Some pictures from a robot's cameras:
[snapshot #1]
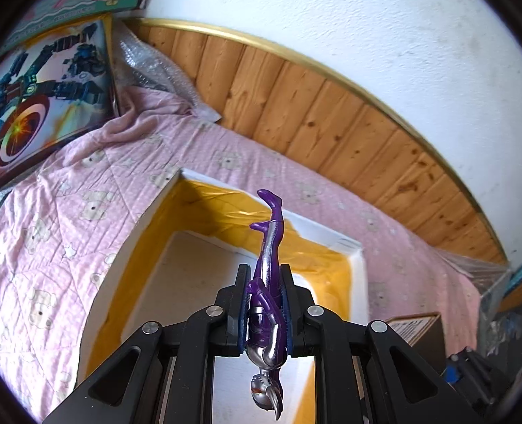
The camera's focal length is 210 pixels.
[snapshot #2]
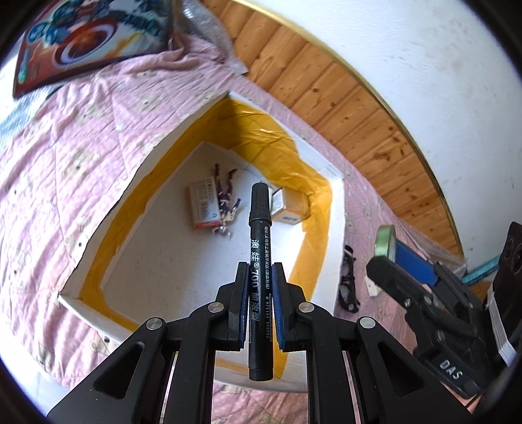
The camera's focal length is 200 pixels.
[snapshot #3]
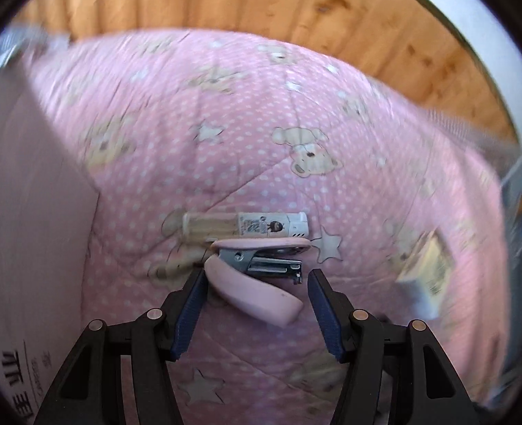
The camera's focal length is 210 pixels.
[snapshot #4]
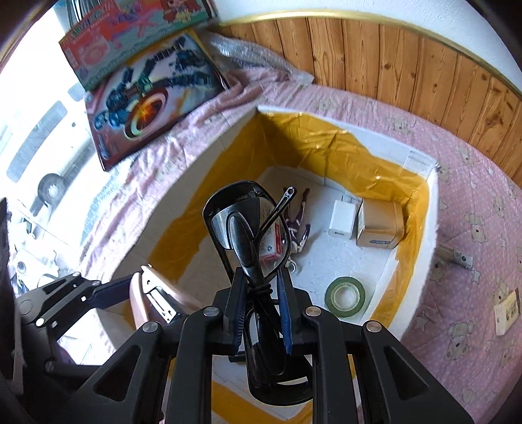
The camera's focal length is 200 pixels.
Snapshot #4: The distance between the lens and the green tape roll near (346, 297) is 8.1 inches.
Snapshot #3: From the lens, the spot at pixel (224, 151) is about 6.2 inches away.
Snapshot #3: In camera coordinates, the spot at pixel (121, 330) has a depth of 2.4 inches.
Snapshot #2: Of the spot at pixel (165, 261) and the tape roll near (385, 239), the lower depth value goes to the tape roll near (385, 239).
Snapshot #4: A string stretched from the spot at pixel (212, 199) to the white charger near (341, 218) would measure 6.6 inches.
